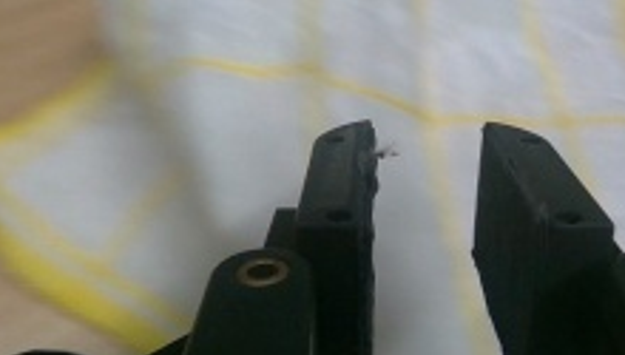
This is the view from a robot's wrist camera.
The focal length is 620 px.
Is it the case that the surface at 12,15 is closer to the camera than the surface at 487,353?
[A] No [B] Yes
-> [A]
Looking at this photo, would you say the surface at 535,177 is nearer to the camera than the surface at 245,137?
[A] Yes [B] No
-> [A]
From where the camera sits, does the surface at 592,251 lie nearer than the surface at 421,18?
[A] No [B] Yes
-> [B]
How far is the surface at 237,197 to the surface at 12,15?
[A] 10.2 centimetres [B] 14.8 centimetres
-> [A]
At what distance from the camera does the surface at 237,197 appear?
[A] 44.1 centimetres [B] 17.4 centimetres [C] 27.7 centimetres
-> [B]
